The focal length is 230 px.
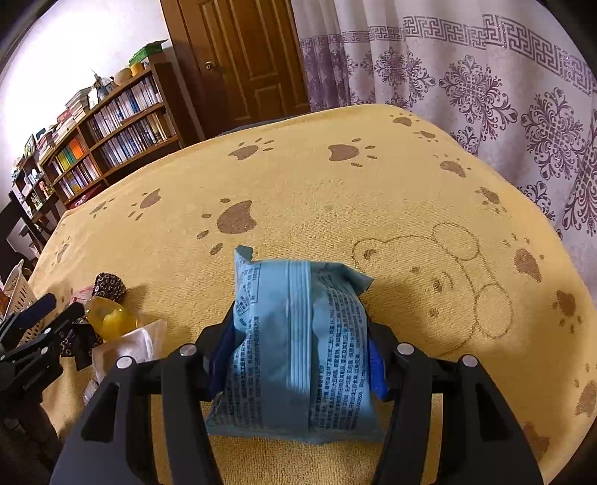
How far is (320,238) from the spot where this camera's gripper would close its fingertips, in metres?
0.058

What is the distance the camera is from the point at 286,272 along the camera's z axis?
0.092m

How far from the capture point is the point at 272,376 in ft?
0.242

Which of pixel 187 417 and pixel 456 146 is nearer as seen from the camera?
pixel 187 417

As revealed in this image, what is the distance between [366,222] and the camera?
0.167 meters

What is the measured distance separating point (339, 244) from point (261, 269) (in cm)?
8.0

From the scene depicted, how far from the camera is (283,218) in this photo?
0.187m

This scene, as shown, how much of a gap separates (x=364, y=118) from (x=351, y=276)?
0.299 metres

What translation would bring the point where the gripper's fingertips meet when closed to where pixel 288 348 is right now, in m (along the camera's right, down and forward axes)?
(-0.004, 0.001, -0.051)

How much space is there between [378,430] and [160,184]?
14.29 inches

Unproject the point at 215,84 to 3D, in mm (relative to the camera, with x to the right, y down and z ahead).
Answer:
(-535, -1055, 1167)

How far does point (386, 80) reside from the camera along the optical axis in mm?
528

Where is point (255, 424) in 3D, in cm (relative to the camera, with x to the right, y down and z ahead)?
(-1.5, 6.7, 6.5)

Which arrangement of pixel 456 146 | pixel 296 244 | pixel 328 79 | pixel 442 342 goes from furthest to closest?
pixel 328 79 > pixel 456 146 > pixel 296 244 > pixel 442 342

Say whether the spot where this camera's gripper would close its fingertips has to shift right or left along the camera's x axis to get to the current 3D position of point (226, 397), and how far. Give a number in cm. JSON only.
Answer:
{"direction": "left", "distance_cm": 2.7}

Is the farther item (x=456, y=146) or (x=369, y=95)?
(x=369, y=95)

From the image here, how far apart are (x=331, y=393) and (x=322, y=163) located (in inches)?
8.48

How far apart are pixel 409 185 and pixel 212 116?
62.06 inches

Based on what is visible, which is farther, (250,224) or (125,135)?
(125,135)

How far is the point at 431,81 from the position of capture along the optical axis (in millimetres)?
304

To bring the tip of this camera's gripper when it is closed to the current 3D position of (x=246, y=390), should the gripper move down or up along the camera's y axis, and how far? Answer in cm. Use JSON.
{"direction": "down", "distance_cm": 1.7}

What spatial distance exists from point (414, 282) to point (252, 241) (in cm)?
12.1

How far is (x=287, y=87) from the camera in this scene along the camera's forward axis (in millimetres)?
1237

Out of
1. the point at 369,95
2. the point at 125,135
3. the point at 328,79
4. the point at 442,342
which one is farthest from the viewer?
the point at 125,135

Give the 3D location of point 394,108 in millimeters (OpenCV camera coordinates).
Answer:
(168, -235, 317)

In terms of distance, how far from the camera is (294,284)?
8.9cm

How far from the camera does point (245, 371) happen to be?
0.074 metres
